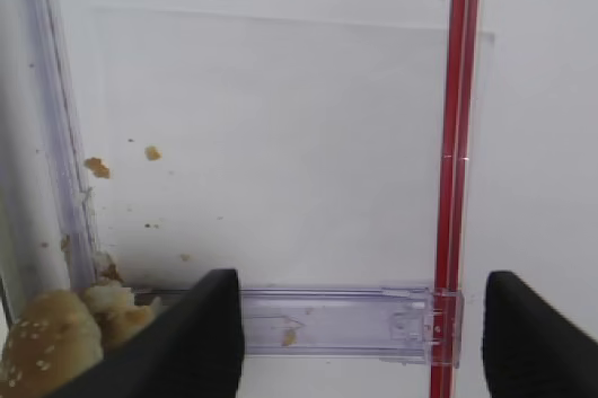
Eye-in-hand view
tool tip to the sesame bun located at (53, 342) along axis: 4.1 cm
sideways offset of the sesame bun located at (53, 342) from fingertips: 9.5 cm left
